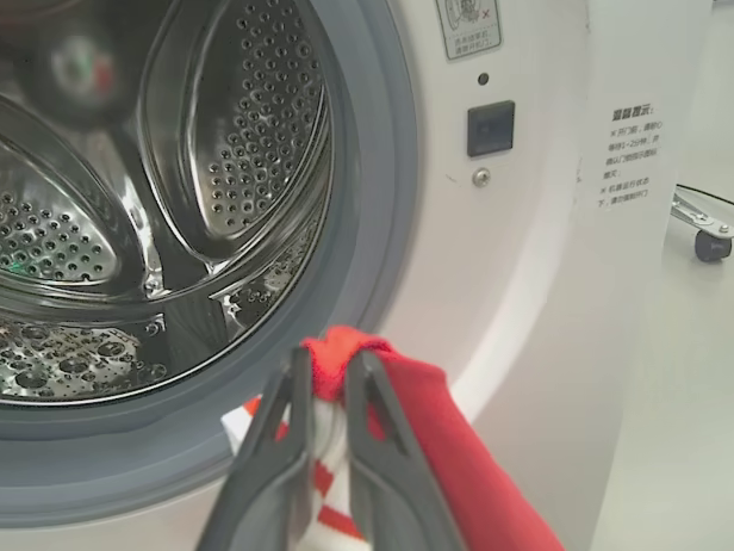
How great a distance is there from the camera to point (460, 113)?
0.249 metres

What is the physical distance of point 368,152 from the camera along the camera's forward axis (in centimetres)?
24.0

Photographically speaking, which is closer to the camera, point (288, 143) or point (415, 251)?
point (415, 251)

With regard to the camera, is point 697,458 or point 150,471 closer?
point 150,471

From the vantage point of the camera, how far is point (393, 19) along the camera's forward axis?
222 millimetres

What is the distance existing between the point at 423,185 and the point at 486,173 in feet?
0.095

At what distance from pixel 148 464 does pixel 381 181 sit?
193 mm

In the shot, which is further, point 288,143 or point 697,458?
point 697,458

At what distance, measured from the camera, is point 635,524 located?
69.5 centimetres

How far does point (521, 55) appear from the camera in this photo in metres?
0.241

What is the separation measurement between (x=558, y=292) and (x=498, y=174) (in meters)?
0.072

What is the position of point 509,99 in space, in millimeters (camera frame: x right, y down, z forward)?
(59, -73, 251)

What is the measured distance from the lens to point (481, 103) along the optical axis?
0.249 m

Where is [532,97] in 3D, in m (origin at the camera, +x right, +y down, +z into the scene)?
(0.067, -0.073, 0.249)

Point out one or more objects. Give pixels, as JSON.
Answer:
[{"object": "red fabric", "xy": [484, 512]}, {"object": "empty steel drum", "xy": [8, 155]}]

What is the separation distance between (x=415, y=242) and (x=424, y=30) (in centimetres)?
9.2

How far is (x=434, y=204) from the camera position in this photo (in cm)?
26.8

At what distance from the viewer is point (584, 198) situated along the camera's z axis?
0.888 feet
